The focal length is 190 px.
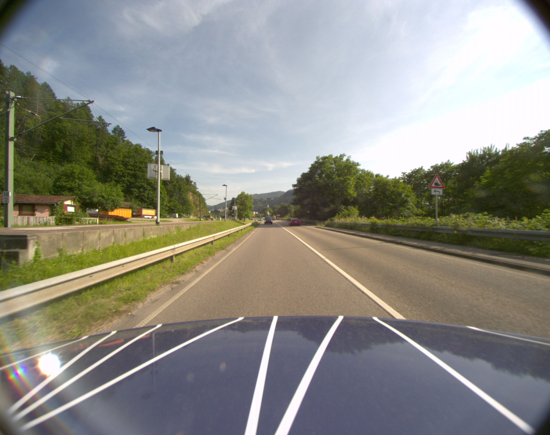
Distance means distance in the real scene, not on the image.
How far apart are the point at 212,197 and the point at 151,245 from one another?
141 ft

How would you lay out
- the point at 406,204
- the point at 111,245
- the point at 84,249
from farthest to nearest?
the point at 406,204 → the point at 111,245 → the point at 84,249

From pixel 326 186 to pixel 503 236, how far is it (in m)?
29.0

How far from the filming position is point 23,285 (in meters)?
3.36

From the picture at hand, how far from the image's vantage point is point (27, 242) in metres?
4.03

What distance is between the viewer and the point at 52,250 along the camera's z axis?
14.1 ft

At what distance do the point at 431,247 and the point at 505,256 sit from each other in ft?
7.96

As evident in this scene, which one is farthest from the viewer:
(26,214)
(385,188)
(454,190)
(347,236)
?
(454,190)

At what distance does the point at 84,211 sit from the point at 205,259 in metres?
25.0

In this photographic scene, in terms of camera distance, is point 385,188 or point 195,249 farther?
point 385,188

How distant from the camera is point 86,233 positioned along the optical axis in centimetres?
616

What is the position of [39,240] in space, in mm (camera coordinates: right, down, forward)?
(-5311, 471, 4328)

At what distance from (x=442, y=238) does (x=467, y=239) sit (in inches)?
47.1

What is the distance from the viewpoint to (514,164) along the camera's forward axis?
25582 mm

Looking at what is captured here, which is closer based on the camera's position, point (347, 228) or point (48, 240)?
point (48, 240)

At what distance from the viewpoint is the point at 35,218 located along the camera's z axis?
17.2 meters

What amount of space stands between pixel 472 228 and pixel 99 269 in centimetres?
1266

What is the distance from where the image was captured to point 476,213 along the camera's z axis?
2642cm

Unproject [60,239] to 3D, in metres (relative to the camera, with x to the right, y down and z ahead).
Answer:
(-5.25, 0.48, 4.69)

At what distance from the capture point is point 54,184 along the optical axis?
55.9 meters

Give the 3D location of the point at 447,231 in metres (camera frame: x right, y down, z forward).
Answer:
(7.76, 0.54, 8.76)

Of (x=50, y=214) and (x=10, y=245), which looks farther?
(x=50, y=214)

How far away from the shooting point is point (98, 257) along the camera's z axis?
17.6 feet
